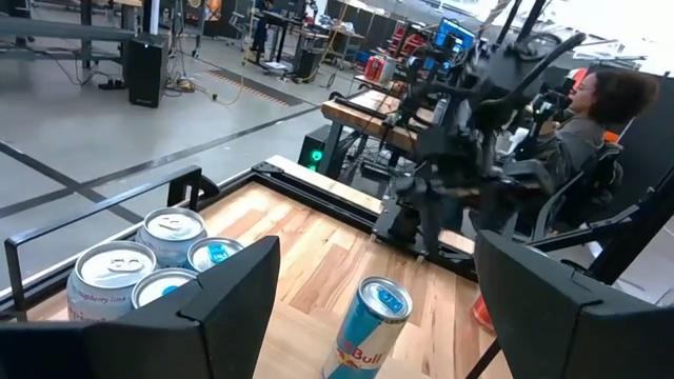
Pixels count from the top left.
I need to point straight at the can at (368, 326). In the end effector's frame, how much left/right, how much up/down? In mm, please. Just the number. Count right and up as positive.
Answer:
15, -162
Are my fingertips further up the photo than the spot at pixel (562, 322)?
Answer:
yes
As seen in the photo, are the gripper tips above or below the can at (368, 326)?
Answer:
above
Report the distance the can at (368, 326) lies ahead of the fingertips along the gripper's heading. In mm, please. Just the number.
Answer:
149
